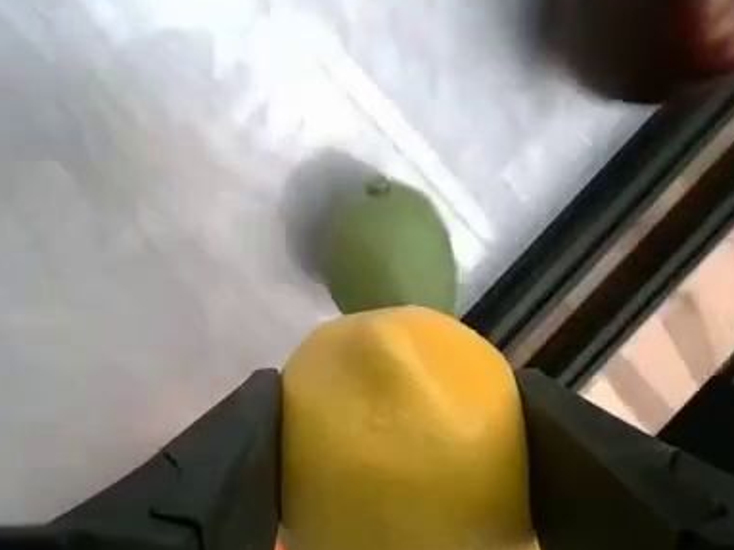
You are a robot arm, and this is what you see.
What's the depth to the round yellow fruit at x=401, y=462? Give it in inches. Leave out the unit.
3.4
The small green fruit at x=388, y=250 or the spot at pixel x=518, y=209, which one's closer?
small green fruit at x=388, y=250
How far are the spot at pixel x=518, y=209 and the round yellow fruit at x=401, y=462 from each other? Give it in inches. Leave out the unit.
7.8
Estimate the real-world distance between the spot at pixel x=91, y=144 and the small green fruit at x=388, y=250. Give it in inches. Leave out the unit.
3.8
